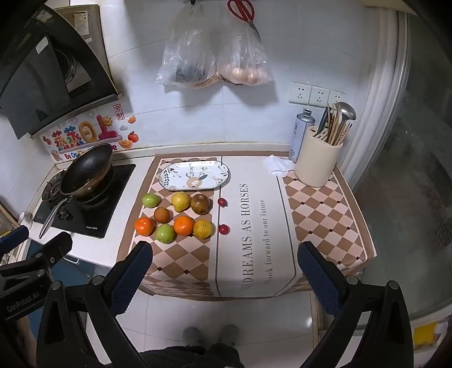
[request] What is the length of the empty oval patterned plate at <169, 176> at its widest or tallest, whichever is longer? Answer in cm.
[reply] 28 cm
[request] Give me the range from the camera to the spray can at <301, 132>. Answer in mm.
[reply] 615 mm
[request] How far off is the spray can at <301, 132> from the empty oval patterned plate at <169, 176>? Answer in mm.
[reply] 556 mm
